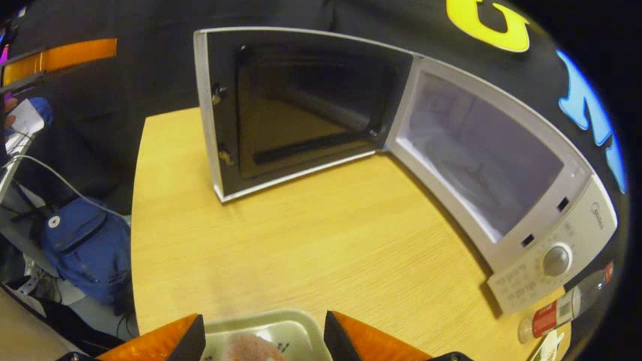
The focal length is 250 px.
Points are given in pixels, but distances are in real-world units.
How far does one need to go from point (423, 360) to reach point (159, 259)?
1.009 ft

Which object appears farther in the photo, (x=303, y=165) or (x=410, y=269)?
(x=303, y=165)

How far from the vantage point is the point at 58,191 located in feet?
1.597

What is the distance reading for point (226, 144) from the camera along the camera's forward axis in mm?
258

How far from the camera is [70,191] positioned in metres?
0.530

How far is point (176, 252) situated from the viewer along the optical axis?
0.254 meters

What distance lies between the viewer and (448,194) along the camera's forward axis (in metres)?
0.392

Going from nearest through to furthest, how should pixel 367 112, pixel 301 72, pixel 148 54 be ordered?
pixel 301 72
pixel 367 112
pixel 148 54

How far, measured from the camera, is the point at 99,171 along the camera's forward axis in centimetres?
68.6

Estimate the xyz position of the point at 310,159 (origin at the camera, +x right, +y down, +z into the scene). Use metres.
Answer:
(-0.016, -0.038, 0.379)

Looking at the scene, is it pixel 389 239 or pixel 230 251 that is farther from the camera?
pixel 389 239

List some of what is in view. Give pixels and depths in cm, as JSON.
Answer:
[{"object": "microwave", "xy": [459, 146], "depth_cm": 41.9}, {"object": "desk", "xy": [309, 244], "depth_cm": 30.7}]

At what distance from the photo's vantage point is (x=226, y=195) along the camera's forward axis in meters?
0.309

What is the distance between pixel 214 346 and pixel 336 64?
0.397 m

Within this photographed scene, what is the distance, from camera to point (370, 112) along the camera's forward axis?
40.2 centimetres

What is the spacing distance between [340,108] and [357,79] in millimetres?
58

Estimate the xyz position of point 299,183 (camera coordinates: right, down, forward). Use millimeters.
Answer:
(-35, 5, 393)

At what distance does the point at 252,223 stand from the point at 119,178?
2.935 feet
